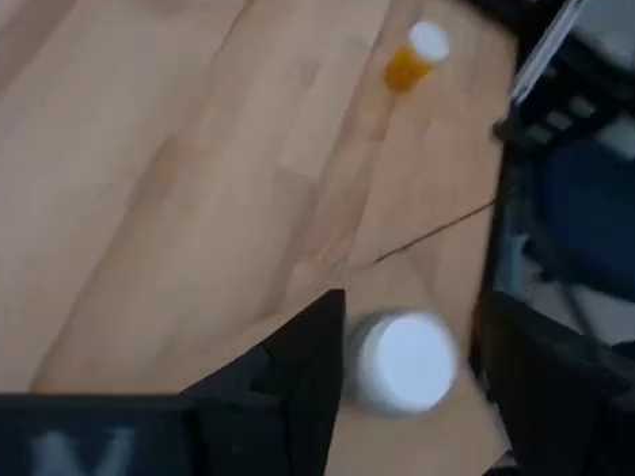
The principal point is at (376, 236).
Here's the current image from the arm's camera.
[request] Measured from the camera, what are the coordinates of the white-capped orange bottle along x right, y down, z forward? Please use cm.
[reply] [3.9, -18.3, 44.8]
